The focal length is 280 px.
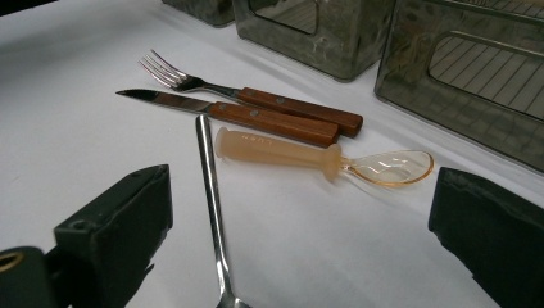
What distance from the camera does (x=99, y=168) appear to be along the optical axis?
0.192m

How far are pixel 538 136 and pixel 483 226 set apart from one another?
0.404ft

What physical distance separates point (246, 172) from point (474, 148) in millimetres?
144

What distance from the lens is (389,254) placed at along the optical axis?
0.446ft

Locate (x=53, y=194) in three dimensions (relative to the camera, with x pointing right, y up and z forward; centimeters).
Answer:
(-14.3, -2.6, 18.1)

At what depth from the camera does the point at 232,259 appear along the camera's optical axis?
141 millimetres

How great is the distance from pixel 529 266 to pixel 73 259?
0.096 meters

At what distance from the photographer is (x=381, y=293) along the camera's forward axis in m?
0.125

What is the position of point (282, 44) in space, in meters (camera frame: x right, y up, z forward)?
(0.011, 0.102, 0.256)

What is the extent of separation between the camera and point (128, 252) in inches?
2.55

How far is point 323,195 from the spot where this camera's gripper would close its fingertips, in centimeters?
5.6

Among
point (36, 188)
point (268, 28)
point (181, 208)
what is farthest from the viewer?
point (268, 28)

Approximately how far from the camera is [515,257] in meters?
0.064

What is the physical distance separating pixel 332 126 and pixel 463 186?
0.112 meters

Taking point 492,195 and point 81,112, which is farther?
point 81,112

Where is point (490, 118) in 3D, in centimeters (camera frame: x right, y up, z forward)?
(12.9, 2.1, 16.2)

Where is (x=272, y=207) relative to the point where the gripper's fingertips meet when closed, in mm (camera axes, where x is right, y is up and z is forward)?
(-8, -22, 47)

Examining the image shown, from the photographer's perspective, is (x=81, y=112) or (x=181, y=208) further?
(x=81, y=112)

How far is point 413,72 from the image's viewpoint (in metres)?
0.180

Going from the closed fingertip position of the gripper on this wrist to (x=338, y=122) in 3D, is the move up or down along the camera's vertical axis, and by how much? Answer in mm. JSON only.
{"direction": "up", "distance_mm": 30}

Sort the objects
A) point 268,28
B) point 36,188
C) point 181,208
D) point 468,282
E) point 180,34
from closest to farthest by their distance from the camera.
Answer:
point 468,282
point 181,208
point 36,188
point 268,28
point 180,34

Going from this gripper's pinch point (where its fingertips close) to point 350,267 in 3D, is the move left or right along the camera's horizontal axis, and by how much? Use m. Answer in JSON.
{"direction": "right", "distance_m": 0.029}

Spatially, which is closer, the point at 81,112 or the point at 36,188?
the point at 36,188

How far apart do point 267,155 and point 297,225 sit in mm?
47

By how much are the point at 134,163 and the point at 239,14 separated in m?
0.183

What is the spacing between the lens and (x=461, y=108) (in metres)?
0.171

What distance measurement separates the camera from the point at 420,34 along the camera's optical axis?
0.537 feet
